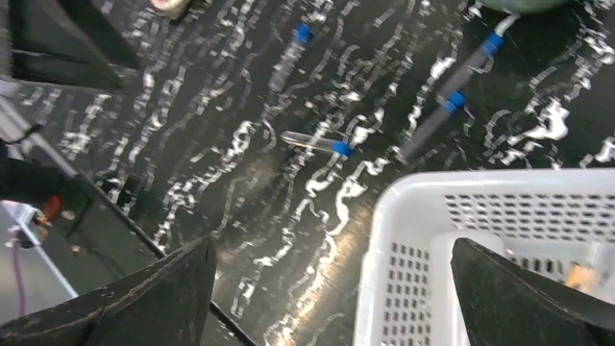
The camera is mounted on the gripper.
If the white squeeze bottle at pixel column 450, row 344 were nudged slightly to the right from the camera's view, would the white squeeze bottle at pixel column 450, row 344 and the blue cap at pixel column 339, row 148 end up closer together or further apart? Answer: further apart
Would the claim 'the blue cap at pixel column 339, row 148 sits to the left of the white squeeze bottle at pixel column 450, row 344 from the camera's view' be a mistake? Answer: no
